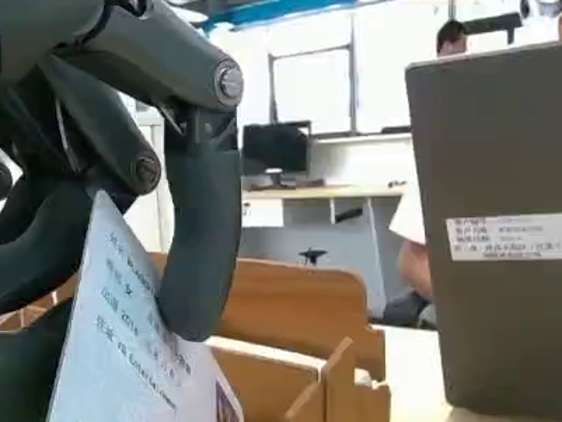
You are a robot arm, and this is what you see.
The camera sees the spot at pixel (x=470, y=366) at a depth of 41.4 centimeters.
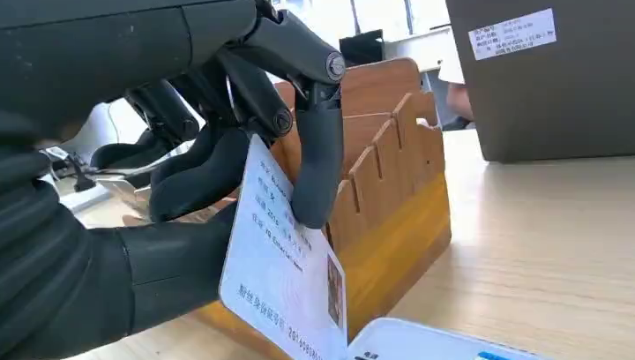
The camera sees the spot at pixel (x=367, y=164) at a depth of 19.9 centimeters.
